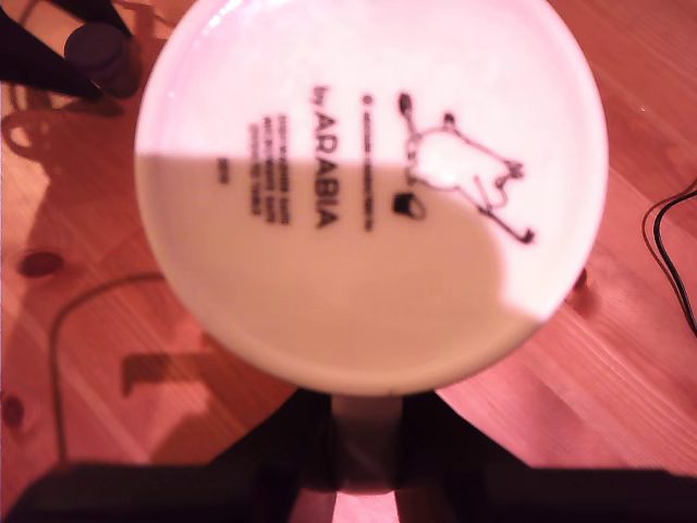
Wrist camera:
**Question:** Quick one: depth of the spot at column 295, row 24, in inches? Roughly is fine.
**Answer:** About 3 in.

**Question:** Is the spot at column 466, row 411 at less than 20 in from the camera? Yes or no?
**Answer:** Yes.

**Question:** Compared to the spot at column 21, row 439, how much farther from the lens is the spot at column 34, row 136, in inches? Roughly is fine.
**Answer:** About 2 in.

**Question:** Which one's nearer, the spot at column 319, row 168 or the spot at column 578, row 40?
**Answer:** The spot at column 319, row 168.

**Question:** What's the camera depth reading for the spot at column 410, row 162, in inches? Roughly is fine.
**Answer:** About 3 in.

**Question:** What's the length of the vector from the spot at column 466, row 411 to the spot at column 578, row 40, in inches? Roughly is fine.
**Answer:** About 11 in.

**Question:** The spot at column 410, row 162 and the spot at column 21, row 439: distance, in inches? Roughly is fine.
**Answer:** About 12 in.

